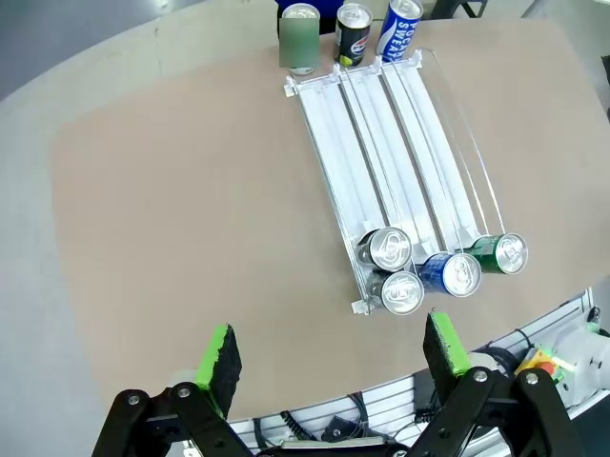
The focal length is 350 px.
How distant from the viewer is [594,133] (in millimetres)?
544

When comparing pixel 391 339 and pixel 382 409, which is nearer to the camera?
pixel 391 339

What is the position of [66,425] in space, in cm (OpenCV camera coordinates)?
(-84.5, 68.1, 87.4)

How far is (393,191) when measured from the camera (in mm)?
522

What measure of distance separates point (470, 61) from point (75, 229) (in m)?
0.79

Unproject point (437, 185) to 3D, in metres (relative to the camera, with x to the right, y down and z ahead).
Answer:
(0.214, -0.077, 0.523)

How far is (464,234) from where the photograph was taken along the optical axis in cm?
51.4

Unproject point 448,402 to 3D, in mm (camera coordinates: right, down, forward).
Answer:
(39, 46, 81)

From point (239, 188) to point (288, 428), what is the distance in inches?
19.21

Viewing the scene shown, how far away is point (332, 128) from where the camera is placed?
1.733 feet

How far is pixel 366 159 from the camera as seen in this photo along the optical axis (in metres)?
0.53

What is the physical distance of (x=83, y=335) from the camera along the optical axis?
1.675 feet

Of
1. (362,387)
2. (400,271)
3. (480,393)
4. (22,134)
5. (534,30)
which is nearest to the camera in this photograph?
(480,393)

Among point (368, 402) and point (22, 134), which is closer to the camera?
point (368, 402)

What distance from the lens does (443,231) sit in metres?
0.52

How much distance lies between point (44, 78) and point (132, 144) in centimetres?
171.8

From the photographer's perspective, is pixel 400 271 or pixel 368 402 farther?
pixel 368 402

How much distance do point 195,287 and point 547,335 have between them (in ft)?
2.56

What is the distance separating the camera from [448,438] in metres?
0.07

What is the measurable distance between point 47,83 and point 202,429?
220.8 centimetres

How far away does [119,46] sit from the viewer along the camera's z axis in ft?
4.85

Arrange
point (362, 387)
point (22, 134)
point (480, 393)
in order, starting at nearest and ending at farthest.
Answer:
point (480, 393)
point (362, 387)
point (22, 134)

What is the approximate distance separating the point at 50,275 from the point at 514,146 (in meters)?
1.33
